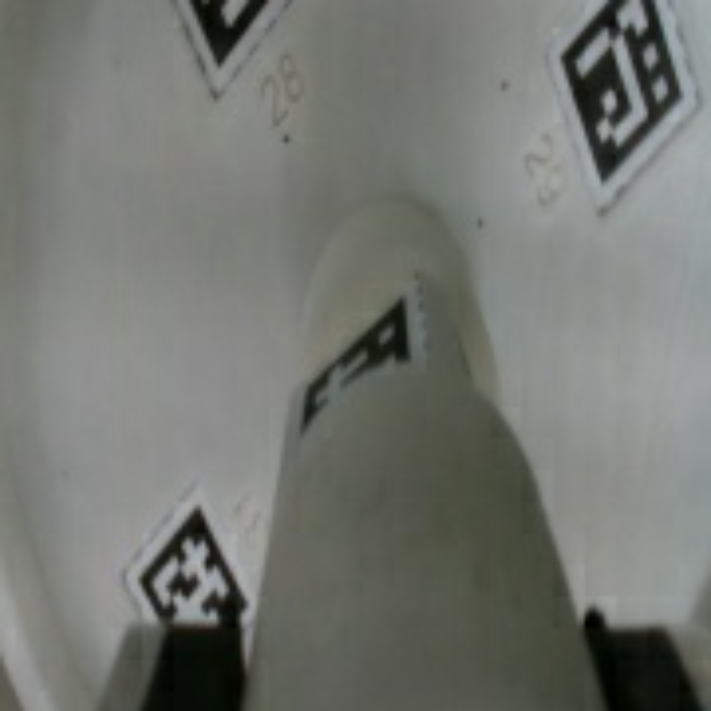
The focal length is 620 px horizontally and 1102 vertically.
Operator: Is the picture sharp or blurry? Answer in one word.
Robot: Blurry
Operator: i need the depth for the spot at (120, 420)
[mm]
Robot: Maybe 152mm.
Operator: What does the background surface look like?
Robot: Pale and smooth, with a curved edge
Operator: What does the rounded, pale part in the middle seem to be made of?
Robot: Plastic
